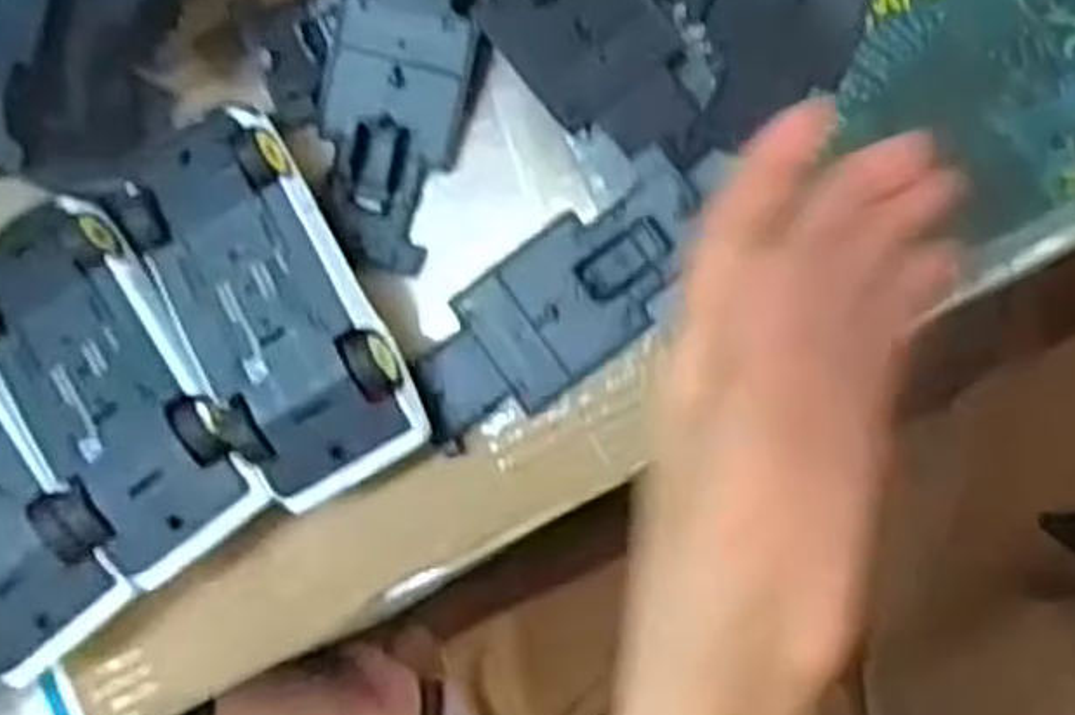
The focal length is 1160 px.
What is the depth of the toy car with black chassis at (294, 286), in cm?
38.4
